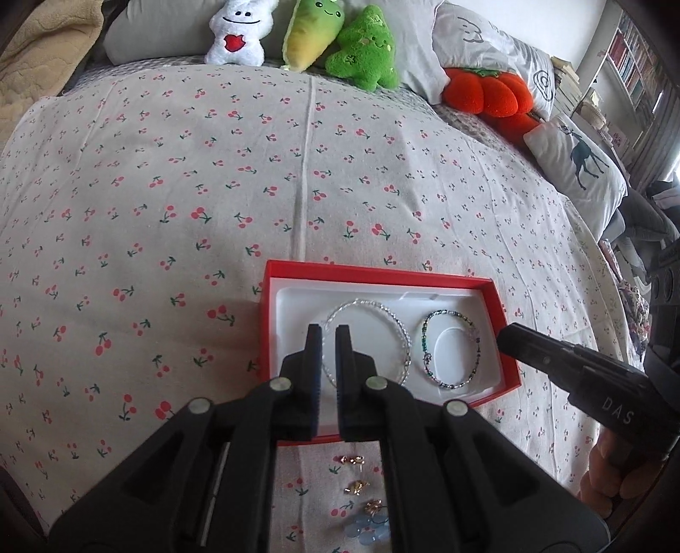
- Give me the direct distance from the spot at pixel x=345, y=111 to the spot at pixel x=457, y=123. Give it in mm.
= 452
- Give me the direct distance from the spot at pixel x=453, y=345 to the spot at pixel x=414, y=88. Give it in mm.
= 680
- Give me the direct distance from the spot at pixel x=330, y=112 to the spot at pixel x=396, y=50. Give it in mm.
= 371
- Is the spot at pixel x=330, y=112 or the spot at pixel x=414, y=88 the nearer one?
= spot at pixel x=330, y=112
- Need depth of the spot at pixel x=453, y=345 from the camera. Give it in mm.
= 169
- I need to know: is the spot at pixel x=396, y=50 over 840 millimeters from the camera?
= No
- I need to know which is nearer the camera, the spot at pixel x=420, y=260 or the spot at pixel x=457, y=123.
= spot at pixel x=420, y=260
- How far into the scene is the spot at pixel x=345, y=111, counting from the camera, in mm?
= 299
